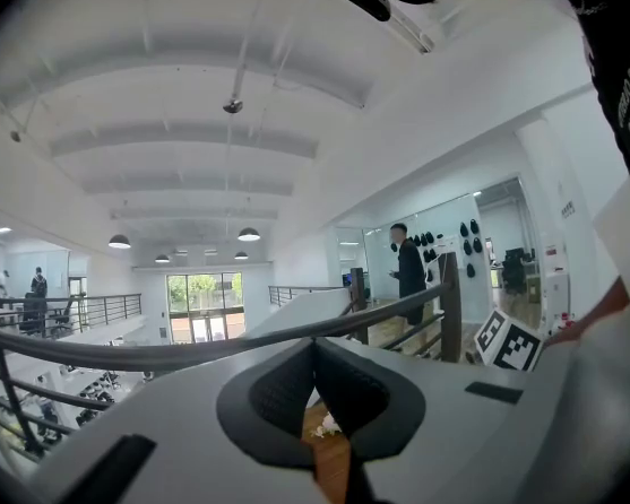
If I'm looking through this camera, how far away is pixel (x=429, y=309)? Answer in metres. ~3.16 m
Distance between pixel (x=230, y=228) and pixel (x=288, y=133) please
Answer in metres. ~4.30 m
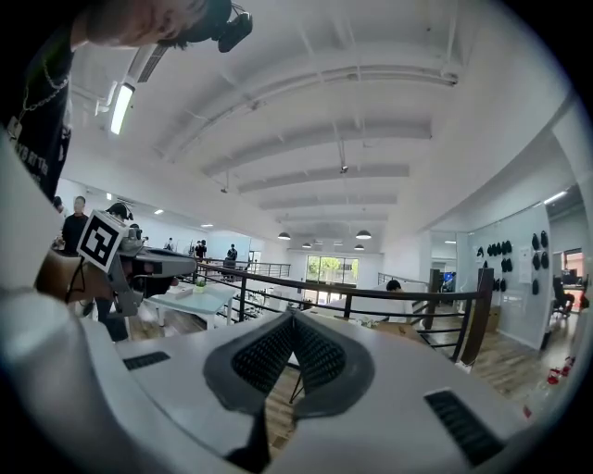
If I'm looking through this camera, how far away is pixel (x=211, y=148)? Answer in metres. ~2.73 m
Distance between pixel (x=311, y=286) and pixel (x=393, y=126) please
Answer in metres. ~3.02 m
